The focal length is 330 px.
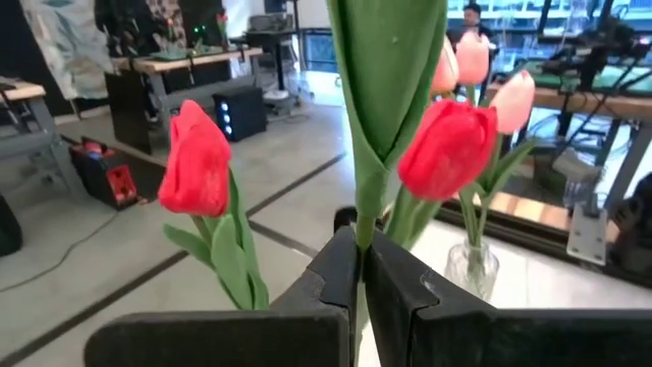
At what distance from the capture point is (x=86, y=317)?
1.483 m

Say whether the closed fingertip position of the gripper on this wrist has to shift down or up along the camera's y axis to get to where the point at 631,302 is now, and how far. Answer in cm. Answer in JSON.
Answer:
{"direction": "down", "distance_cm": 14.4}

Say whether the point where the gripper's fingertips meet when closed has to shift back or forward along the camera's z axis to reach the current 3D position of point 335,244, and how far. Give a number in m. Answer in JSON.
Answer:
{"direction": "back", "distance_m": 0.019}

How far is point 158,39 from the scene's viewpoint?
326.9 centimetres

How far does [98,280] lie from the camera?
1.684 metres

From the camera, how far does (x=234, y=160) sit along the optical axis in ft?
9.909

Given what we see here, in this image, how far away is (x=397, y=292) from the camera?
6.6 cm

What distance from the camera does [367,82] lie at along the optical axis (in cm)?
7.5

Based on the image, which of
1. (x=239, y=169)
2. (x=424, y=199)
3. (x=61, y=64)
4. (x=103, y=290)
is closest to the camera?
(x=424, y=199)

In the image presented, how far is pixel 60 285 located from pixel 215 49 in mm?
2598

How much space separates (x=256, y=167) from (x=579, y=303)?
2.625 meters

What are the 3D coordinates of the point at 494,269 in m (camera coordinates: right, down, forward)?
(0.210, 0.106, 0.417)

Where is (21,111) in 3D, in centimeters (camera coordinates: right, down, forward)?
(-204.1, -49.7, 216.7)

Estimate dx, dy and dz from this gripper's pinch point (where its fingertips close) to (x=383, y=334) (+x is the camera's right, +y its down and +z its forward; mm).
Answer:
(3, 16, -31)

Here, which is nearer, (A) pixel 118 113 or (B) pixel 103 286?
(B) pixel 103 286

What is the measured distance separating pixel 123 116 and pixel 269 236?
229.9 cm

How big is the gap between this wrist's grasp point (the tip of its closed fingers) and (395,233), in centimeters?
7.5

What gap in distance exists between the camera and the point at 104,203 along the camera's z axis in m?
2.362

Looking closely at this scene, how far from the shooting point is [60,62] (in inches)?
151.25

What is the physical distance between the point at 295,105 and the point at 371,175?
4573mm

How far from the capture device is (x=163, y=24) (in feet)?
11.147

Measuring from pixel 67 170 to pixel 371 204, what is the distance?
9.694 feet

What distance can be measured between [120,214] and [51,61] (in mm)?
2874

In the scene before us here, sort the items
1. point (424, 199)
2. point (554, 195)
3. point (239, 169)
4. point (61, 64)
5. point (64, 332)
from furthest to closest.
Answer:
point (61, 64)
point (239, 169)
point (554, 195)
point (64, 332)
point (424, 199)

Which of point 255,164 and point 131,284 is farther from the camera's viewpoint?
point 255,164

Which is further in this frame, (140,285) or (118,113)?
(118,113)

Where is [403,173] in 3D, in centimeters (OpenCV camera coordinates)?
(3.5, -0.6, 15.5)
